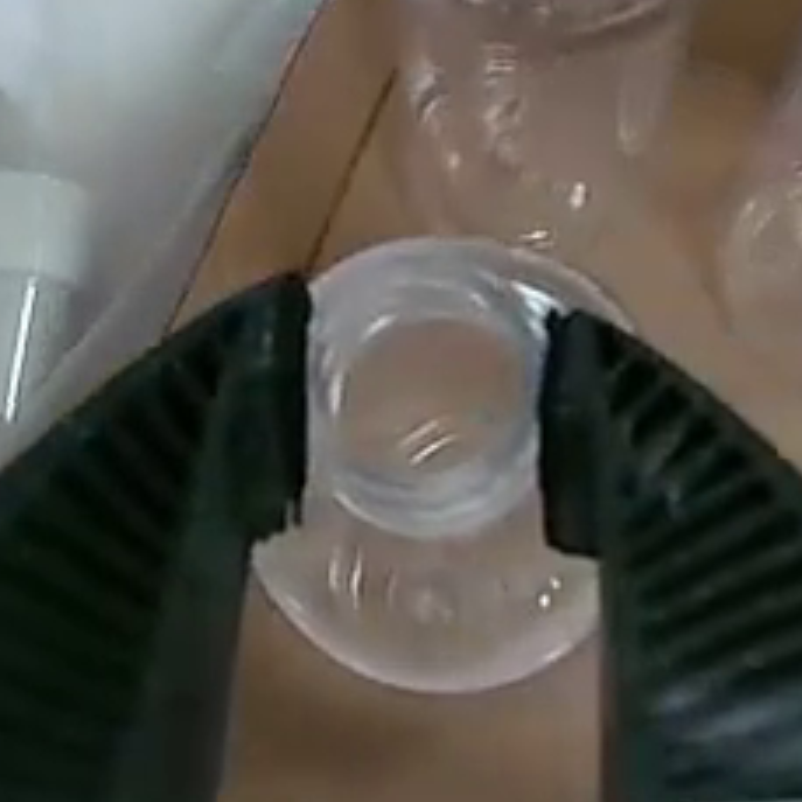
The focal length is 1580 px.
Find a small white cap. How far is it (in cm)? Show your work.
Location: (26, 215)
Endpoints: (23, 271), (33, 174)
Apparent size = √((33 - 23)² + (271 - 174)²) = 98 px
Real size ≈ 1.8 cm
Depth = focal length · real size / apparent size = 1580 · 1.8 / 98 = 29.0 cm
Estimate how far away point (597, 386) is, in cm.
12.5
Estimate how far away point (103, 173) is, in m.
0.28
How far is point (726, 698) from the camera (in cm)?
9.2
